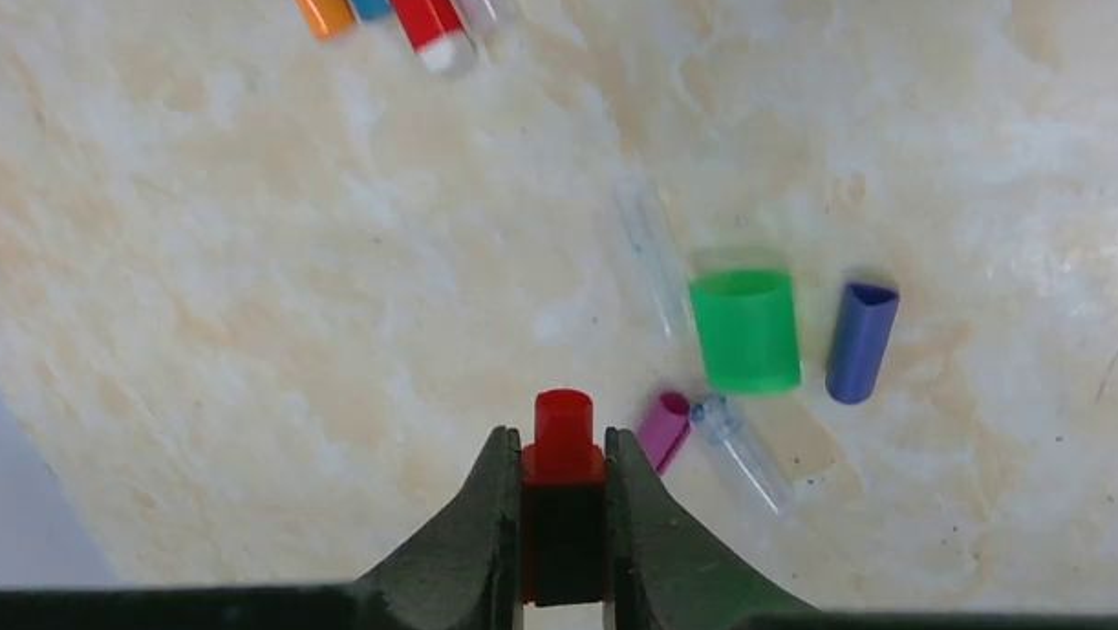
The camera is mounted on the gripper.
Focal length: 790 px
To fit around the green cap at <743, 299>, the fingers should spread 1.0 inches.
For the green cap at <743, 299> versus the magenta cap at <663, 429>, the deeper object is the magenta cap.
